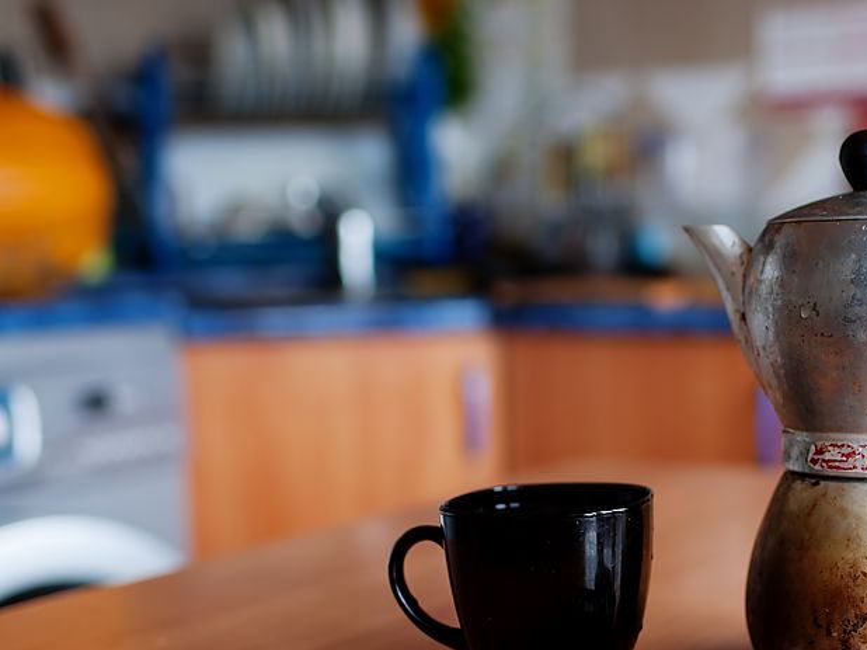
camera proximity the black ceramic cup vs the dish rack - The black ceramic cup.
